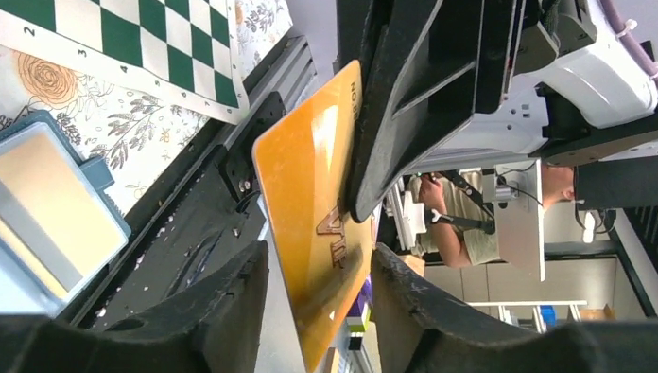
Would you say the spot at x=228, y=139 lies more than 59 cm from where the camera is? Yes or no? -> No.
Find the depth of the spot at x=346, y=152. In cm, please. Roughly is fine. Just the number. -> 12
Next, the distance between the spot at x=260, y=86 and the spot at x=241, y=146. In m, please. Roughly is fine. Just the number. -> 0.12
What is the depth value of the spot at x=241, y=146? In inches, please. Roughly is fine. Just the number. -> 18
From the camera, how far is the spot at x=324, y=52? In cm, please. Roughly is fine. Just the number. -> 77
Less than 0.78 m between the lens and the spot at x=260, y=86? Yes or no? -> Yes.
